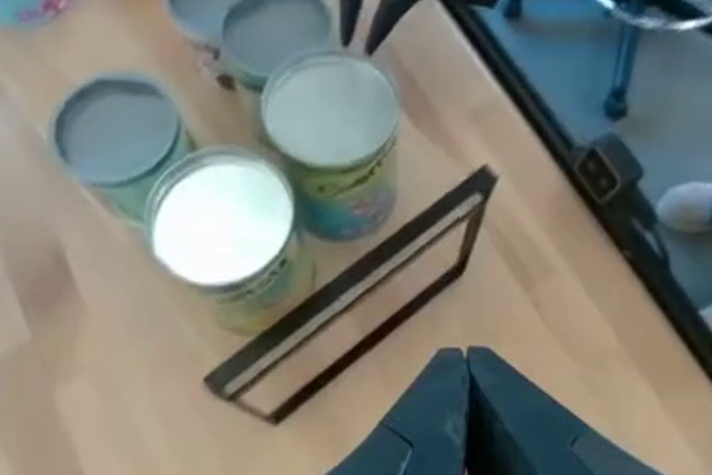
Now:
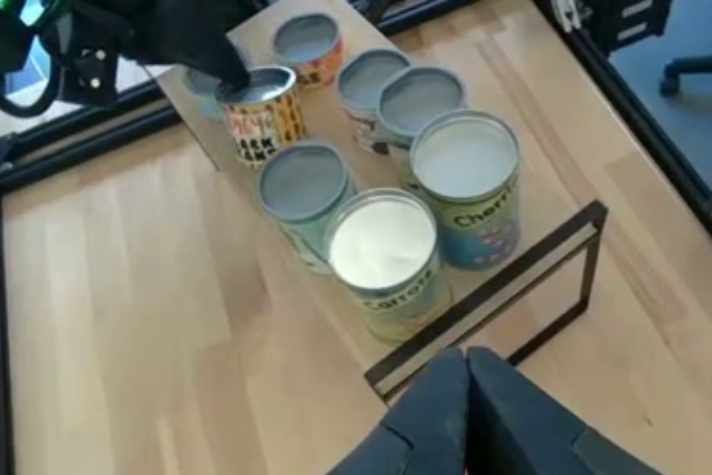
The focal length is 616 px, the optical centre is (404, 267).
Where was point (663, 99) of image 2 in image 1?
[509, 24]
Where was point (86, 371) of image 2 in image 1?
out of view
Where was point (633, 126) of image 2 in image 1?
[492, 65]
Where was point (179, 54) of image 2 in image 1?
moved
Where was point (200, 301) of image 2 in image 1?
out of view
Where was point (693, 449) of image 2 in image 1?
hidden
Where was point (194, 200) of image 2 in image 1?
out of view
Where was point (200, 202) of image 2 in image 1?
out of view
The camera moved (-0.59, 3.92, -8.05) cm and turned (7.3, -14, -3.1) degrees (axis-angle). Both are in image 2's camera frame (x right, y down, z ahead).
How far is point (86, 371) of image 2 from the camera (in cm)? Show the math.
Match in image 1: out of view, so can't triangulate
Estimated depth: about 63.8 cm
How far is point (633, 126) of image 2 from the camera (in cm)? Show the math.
Match in image 1: (492, 65)
Lens distortion: small
Corrected for the turn = (492, 65) rotated by (-7.3, 14, 3.1) degrees = (658, 148)
Disparity in x = 658 - 633 = 25 px
Pixels from centre = 658 - 404 = 254 px
Depth = (focal length * move right - pixels from centre * move ahead) / disparity = (616 * (-0.59) - 254 * (-8.05)) / 25 = (-363.44 - (-2044.7)) / 25 = 1681.26 / 25 = 67.3 cm
